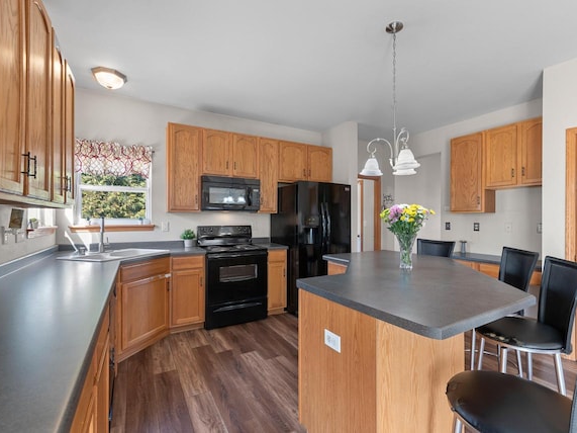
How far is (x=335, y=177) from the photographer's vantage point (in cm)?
441

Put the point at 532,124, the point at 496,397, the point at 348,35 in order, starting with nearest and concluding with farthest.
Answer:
1. the point at 496,397
2. the point at 348,35
3. the point at 532,124

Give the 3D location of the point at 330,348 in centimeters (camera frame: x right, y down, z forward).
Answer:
(21, 66, 146)

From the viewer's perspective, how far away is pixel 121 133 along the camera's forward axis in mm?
3412

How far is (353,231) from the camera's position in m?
4.22

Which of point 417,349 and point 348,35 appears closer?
point 417,349

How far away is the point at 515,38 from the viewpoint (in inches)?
87.4

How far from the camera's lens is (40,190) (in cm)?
141

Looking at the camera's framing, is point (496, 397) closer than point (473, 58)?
Yes

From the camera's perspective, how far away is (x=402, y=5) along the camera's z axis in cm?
189

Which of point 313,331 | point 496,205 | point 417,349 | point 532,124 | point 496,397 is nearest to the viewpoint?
point 496,397

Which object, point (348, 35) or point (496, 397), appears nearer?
point (496, 397)

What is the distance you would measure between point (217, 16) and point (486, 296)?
2.34m

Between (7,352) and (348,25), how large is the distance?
2.48 meters

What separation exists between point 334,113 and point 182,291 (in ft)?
9.42

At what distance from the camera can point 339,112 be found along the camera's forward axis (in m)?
3.81

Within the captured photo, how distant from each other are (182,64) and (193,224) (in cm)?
187

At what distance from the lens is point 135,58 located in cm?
259

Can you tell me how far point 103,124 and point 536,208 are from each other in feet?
16.5

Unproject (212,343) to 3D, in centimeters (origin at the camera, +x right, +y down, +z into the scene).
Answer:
(-76, 127, 294)

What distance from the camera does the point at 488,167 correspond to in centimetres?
347

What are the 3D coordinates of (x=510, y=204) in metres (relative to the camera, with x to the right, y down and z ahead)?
(2.73, -0.14, 3.55)

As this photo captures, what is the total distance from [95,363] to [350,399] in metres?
1.06
